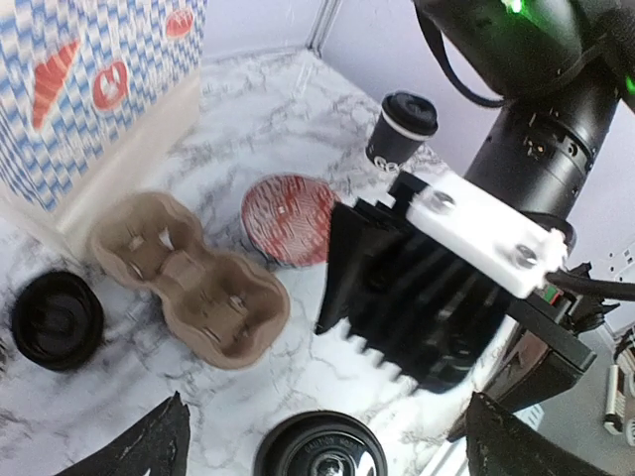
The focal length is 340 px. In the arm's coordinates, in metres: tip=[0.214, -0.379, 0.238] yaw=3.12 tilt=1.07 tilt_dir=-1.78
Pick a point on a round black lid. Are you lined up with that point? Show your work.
Round black lid: at (316, 443)
Going straight down, the gripper lands at: (269, 432)
Offset right in the image ≈ 0.026 m
Offset up in the image ≈ -0.006 m
Image right, in the arm's axes = (cos(yaw), sin(yaw)) = (cos(3.12), sin(3.12)) = (-1.000, 0.022)
Image up, in the arm's axes = (-sin(yaw), cos(yaw)) = (-0.022, -1.000)
Move = offset right * image right + offset up * image up = 0.026 * (-1.000, 0.022) + (-0.006) * (-0.022, -1.000) = (-0.026, 0.007) m
Goal = tip + move = (0.214, -0.379) + (-0.026, 0.007) = (0.188, -0.372) m
Distance to move = sqrt((-0.026)^2 + 0.007^2) = 0.027 m
Lined up (within 0.02 m)? 0.027 >= 0.02, so no
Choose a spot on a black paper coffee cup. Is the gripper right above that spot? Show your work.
Black paper coffee cup: at (407, 124)
Going straight down, the gripper lands at: (269, 432)
Offset right in the image ≈ 0.155 m
Offset up in the image ≈ 0.369 m
Image right, in the arm's axes = (cos(yaw), sin(yaw)) = (cos(3.12), sin(3.12)) = (-1.000, 0.022)
Image up, in the arm's axes = (-sin(yaw), cos(yaw)) = (-0.022, -1.000)
Move = offset right * image right + offset up * image up = 0.155 * (-1.000, 0.022) + 0.369 * (-0.022, -1.000) = (-0.163, -0.366) m
Goal = tip + move = (0.214, -0.379) + (-0.163, -0.366) = (0.051, -0.745) m
Distance to move = sqrt((-0.163)^2 + (-0.366)^2) = 0.401 m
Lined up (within 0.02 m)? 0.401 >= 0.02, so no
